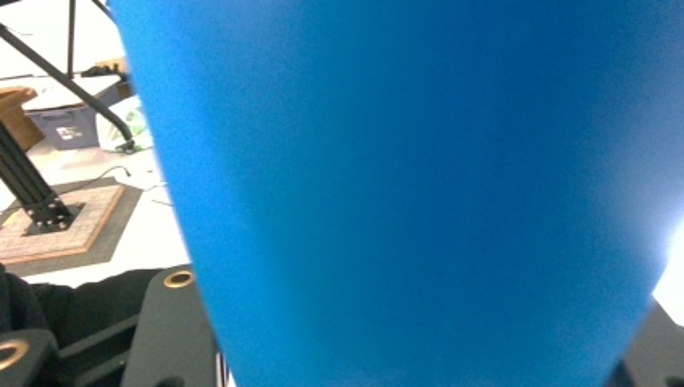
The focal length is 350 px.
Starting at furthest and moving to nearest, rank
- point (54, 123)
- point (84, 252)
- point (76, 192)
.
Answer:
point (54, 123)
point (76, 192)
point (84, 252)

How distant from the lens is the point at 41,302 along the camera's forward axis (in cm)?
37.5

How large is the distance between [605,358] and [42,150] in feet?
9.374

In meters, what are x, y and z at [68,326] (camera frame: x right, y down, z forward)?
(-0.288, 0.141, 0.367)

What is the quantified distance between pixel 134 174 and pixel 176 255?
766mm

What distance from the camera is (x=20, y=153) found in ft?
4.580

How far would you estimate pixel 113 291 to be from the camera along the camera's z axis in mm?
403

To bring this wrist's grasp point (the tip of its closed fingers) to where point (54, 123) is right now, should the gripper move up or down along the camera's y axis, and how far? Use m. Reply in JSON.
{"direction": "up", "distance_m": 0.429}

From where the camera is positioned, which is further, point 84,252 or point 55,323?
point 84,252

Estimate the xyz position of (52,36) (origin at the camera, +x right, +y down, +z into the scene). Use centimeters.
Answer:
(-233.7, -127.0, 281.8)

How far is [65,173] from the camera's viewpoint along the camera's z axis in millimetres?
1914

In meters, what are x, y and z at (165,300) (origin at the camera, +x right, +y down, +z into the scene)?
(-0.037, 0.023, 0.074)

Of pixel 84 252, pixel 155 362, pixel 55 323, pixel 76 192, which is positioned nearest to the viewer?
pixel 155 362

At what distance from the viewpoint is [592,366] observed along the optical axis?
6.0 centimetres

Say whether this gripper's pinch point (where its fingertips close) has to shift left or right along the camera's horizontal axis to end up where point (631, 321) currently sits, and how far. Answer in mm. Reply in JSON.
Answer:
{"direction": "right", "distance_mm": 40}

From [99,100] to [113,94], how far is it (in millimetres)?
252

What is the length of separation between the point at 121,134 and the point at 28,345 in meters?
2.397

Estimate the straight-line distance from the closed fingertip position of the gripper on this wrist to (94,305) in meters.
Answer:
0.413

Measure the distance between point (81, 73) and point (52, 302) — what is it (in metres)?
3.219

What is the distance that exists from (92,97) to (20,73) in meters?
1.746

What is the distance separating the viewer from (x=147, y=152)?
204.3 cm

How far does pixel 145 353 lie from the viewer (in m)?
0.062

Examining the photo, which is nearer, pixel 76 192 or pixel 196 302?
pixel 196 302

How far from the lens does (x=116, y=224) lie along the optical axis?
1.501 meters

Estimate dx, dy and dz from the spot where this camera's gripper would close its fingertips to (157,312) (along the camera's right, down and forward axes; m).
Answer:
(-0.046, 0.018, -0.041)

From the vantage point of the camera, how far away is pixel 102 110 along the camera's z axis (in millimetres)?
1993

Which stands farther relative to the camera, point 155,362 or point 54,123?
point 54,123
